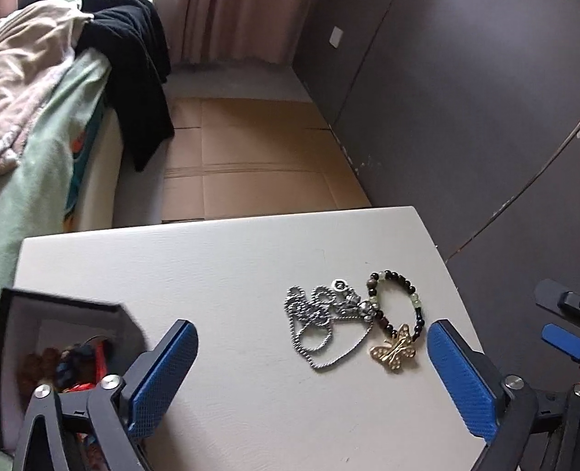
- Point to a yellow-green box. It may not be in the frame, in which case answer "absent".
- absent
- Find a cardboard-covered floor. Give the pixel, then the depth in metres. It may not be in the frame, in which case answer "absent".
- (x=244, y=160), 0.943 meters
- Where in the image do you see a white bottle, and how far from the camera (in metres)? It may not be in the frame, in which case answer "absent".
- absent
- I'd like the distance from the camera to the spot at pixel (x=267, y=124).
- It's about 1.090 meters away.
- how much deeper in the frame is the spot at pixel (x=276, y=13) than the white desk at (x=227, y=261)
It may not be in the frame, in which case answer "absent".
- The spot at pixel (x=276, y=13) sits 0.873 meters further back.
